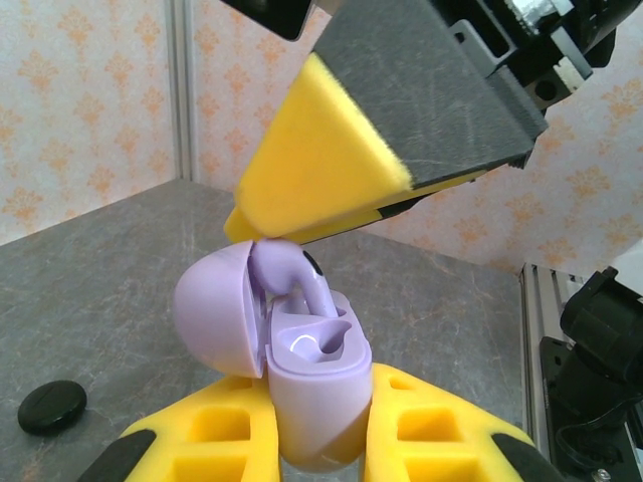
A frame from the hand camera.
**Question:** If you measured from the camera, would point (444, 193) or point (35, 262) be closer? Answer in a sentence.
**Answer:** Point (35, 262) is closer to the camera.

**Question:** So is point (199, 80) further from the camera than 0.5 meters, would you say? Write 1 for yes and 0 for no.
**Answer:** 1

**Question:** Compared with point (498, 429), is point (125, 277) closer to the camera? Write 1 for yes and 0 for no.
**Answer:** 0

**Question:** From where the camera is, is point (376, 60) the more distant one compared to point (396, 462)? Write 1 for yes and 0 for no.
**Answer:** 1

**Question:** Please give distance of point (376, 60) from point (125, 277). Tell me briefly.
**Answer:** approx 0.528 meters

